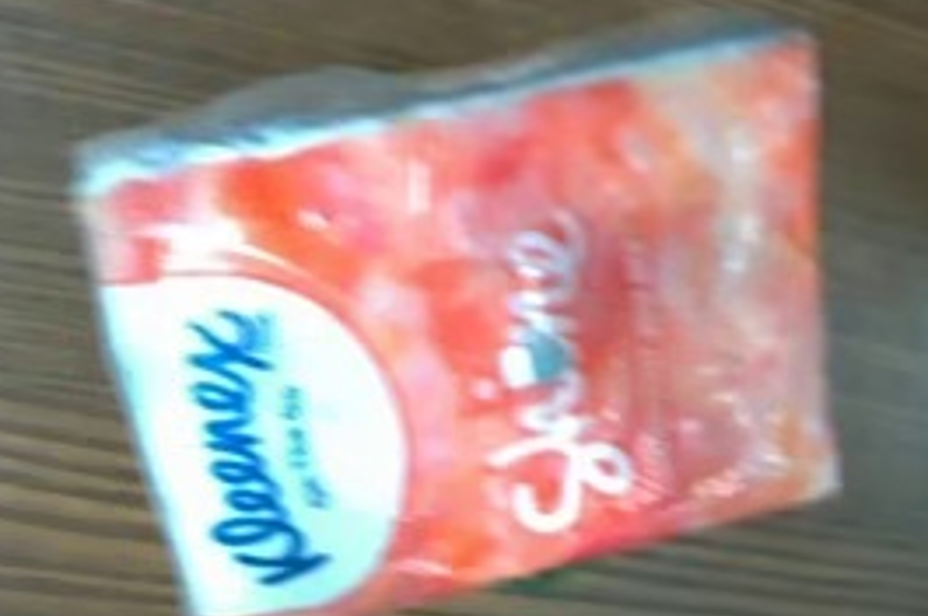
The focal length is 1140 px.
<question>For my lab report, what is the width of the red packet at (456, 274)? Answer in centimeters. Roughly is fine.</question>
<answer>roughly 7 centimeters</answer>
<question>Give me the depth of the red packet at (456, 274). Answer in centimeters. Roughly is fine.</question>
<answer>roughly 11 centimeters</answer>
